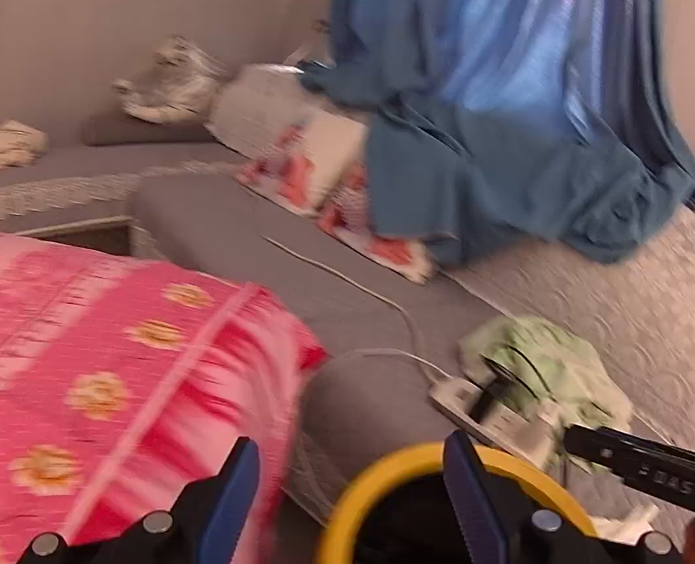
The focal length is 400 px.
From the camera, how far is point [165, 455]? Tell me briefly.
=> Maybe 24.6 centimeters.
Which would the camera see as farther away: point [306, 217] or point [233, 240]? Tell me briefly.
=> Point [306, 217] lies farther out.
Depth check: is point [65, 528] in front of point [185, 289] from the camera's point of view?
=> yes
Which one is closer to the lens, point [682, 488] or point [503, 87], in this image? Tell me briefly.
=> Point [682, 488] is nearer the lens.
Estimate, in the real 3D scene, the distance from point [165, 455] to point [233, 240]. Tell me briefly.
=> ~73.7 centimeters
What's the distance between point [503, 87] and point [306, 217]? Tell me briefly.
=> About 74.8 centimeters, straight-line.
